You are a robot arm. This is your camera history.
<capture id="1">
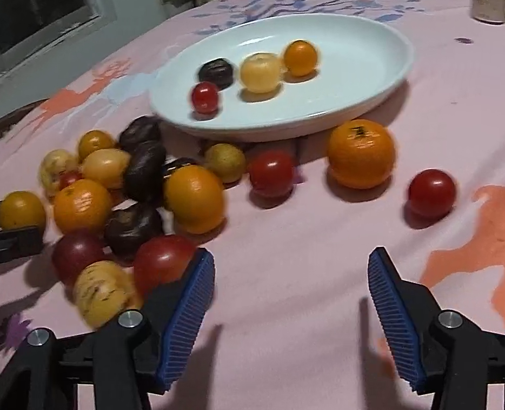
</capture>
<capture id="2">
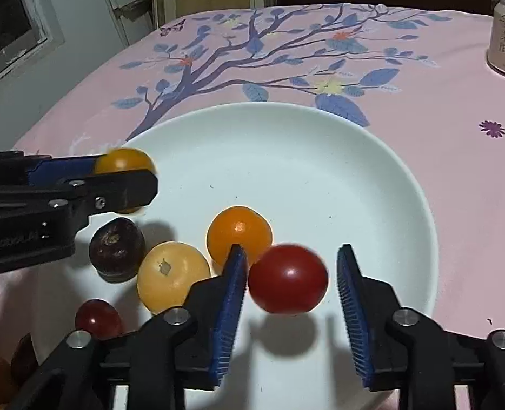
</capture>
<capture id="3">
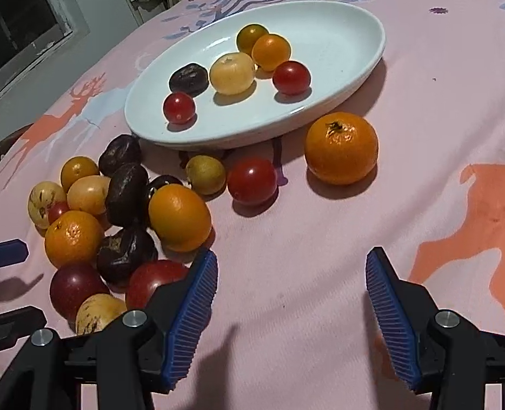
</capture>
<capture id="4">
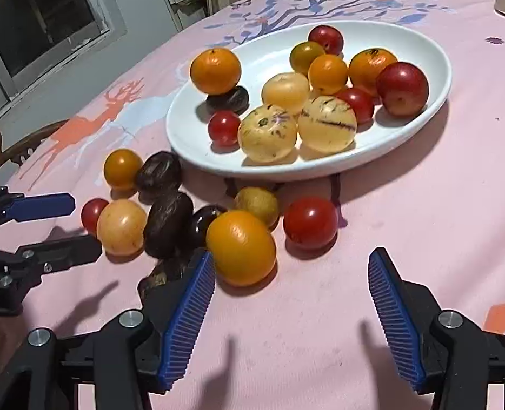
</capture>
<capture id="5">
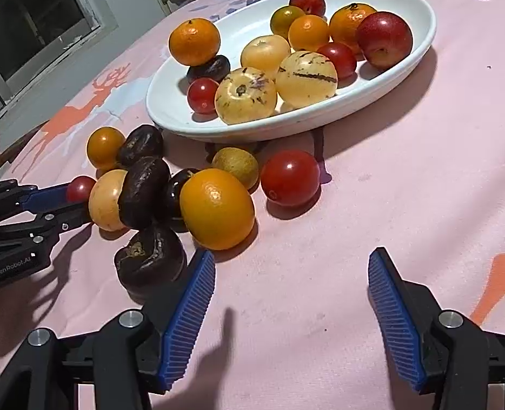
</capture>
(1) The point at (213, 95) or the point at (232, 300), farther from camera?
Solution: point at (213, 95)
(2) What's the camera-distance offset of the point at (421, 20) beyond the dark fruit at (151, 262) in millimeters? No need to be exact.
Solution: 48
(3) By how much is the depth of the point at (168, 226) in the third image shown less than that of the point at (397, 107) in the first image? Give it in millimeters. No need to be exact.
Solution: 69
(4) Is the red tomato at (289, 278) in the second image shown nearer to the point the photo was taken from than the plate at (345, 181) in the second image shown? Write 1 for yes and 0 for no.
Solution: 1
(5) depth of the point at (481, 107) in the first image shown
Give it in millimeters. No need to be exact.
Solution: 228
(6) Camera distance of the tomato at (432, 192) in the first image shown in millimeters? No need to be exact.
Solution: 160
